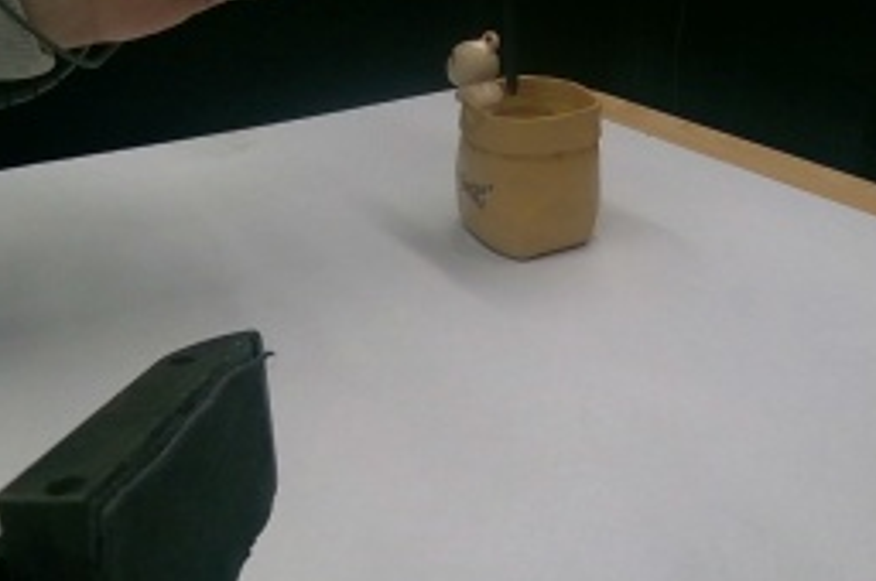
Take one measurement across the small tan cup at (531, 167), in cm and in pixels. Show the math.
Physical size: about 7.4 cm
Endpoints: (456, 164), (596, 170)
Size in the image = sqrt((596 - 456)^2 + (170 - 164)^2) = 140 px
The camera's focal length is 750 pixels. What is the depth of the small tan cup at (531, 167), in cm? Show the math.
Distance from the camera = focal length * physical size / size in the image = 750 * 7.4 / 140 = 39.6 cm
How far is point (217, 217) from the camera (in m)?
0.44
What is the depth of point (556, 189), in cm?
37.7
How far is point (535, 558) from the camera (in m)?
0.23
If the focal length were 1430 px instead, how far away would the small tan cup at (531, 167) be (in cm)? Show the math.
Distance from the camera = focal length * physical size / size in the image = 1430 * 7.4 / 140 = 75.6 cm
